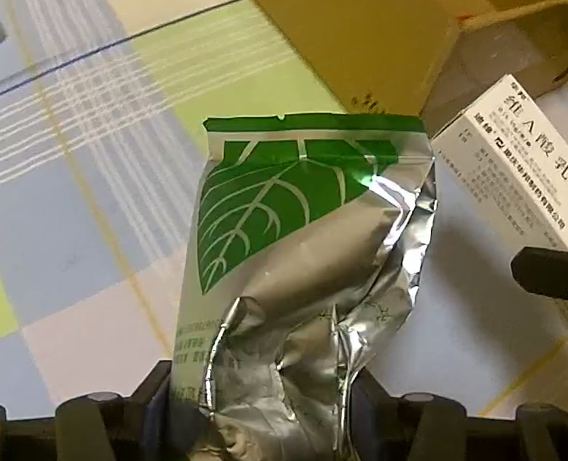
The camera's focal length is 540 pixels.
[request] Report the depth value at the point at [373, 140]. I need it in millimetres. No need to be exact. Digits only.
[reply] 142
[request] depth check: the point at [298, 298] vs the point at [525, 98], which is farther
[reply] point at [525, 98]
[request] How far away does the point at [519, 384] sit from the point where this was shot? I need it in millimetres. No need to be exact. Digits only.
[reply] 298
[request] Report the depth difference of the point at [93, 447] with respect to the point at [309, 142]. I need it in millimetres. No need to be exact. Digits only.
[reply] -68
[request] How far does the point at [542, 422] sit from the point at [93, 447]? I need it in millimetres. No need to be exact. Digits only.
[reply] 76
